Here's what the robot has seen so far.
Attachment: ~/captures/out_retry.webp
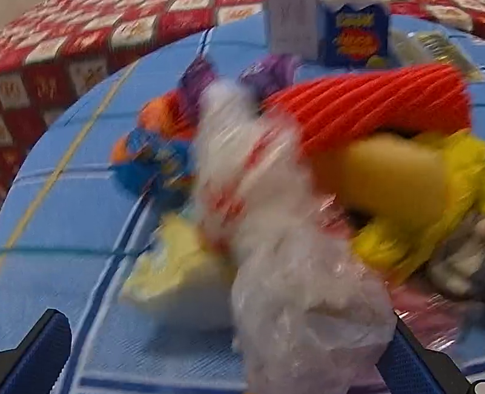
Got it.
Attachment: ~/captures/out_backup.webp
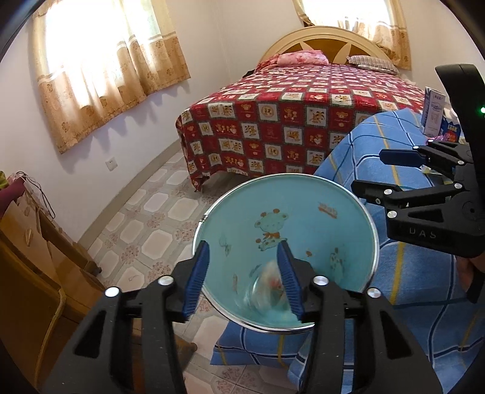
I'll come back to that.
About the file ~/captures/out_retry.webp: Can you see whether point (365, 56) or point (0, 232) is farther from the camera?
Point (365, 56), I'd say.
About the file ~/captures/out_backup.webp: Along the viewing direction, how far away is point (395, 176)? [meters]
I'd say 0.201 m.
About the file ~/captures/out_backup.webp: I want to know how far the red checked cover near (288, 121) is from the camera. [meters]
Somewhere near 0.690 m.
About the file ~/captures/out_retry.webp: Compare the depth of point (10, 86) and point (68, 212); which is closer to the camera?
That would be point (68, 212).
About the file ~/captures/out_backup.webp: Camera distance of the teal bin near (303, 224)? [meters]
Looks like 0.326 m.
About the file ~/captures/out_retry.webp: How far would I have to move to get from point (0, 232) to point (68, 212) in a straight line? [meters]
Best guess: 0.054 m.
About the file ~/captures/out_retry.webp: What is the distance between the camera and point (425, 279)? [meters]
The depth is 0.151 m.
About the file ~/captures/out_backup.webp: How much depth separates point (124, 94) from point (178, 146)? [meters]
Estimated 0.760 m.
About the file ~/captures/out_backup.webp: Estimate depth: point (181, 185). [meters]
It's roughly 1.398 m from the lens.
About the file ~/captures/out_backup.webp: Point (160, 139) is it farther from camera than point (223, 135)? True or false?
True.
